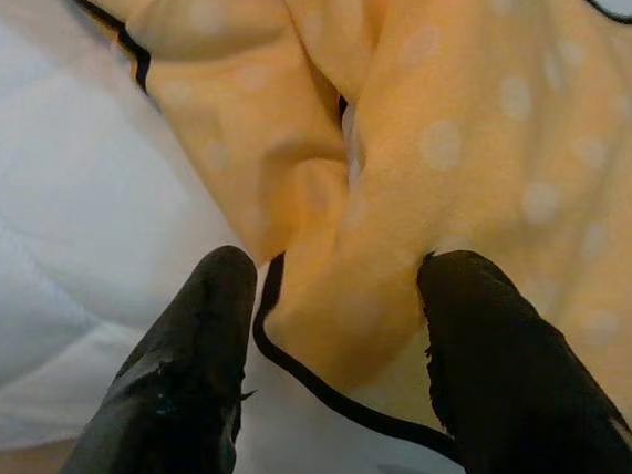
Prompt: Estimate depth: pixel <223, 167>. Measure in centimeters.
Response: 17.2 centimeters.

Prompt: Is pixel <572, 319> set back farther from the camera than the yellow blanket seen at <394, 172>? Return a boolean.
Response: true

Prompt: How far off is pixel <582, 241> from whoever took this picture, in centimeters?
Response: Maybe 12.4 centimeters.

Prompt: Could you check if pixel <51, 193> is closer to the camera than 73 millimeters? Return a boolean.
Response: false

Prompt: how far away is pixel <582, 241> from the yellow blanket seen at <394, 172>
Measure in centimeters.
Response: Somewhere around 6.2 centimeters.

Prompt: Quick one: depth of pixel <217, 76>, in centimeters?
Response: The camera is 16.8 centimeters from pixel <217, 76>.

